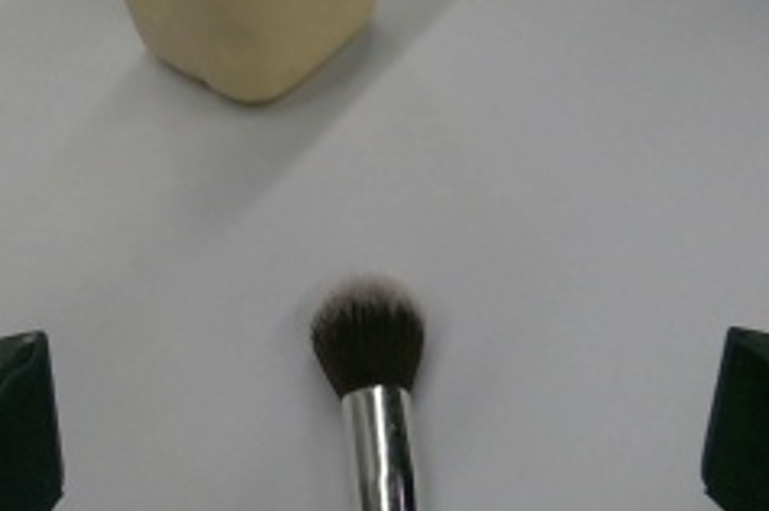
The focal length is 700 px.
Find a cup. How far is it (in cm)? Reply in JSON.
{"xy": [247, 1], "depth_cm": 23.4}
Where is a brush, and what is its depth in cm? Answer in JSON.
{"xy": [386, 464], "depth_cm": 18.4}
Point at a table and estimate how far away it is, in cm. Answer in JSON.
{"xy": [667, 173], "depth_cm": 24.1}
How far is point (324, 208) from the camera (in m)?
0.251
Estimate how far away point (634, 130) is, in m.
0.252
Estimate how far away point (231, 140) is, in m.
0.273
